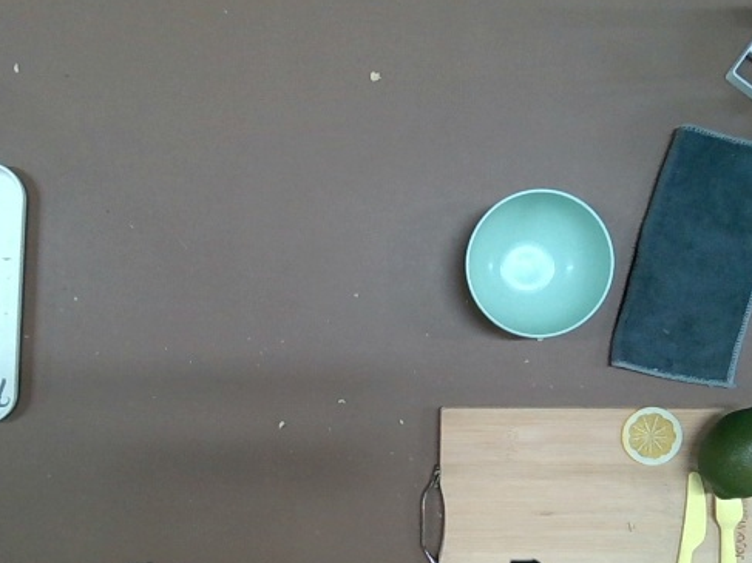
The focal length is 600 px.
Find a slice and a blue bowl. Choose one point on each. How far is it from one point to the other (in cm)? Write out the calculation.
Slice: pixel (653, 432), depth ≈ 58.3 cm
Blue bowl: pixel (541, 252), depth ≈ 57.0 cm
Gap in the image plane ≈ 20.9 cm
Depth gap = 58.3 - 57.0 = 1.3 cm
Straight-line distance = √(gap in the image plane² + depth gap²) = √(20.9² + 1.3²) = 20.9 cm
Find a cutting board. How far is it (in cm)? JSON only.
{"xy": [541, 483], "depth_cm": 59.2}
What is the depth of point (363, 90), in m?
0.576
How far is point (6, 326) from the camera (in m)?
0.608
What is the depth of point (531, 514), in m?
0.596
